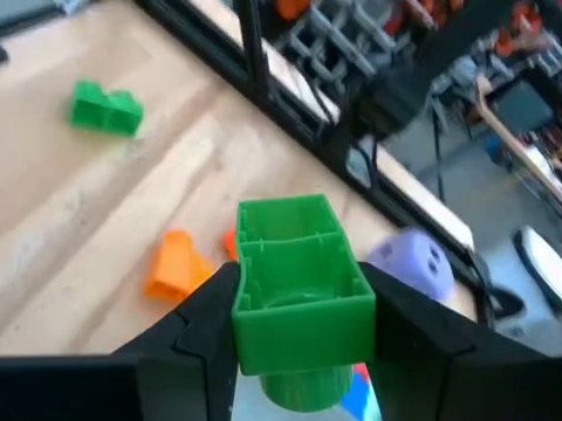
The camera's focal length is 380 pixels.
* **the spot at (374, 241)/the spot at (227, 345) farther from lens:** spot at (374, 241)
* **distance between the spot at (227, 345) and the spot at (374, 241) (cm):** 51.2
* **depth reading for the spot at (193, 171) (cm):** 41.3
